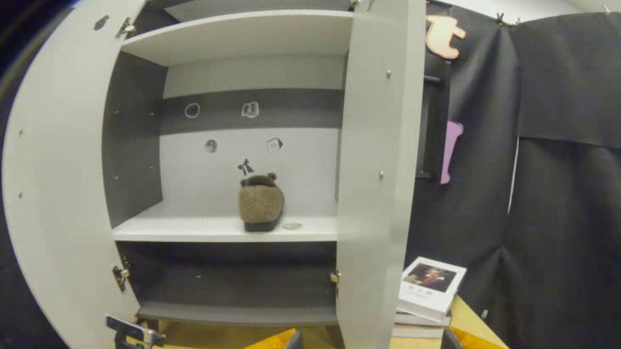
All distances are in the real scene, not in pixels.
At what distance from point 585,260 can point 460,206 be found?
1.906 feet

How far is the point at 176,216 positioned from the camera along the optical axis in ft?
1.835

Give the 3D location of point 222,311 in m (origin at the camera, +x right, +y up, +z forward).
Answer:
(-0.195, -0.298, 0.469)

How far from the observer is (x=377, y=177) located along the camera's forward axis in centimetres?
24.4

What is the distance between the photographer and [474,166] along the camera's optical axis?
964mm

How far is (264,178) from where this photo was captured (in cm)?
55.2

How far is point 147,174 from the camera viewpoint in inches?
24.50

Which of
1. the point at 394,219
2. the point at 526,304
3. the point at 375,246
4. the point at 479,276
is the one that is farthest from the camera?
the point at 479,276

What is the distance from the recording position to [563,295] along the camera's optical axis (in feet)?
1.856

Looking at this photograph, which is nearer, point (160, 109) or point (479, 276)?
point (160, 109)

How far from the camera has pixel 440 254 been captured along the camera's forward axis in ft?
3.296

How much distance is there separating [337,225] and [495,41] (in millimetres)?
1249

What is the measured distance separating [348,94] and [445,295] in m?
0.570

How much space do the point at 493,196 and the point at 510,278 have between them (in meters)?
0.442

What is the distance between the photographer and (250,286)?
57.1 cm

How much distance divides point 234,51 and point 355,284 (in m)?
0.674

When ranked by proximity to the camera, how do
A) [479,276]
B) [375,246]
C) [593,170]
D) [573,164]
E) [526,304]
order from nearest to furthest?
[375,246] < [593,170] < [573,164] < [526,304] < [479,276]

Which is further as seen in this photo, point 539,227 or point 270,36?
point 539,227

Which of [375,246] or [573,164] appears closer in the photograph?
[375,246]

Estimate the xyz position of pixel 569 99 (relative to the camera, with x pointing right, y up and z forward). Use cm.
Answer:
(89.7, 40.0, 62.3)

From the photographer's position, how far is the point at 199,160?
70.2 centimetres

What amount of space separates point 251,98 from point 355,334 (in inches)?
25.69

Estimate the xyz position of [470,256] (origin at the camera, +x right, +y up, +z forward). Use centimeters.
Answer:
(70.3, -39.1, 99.5)
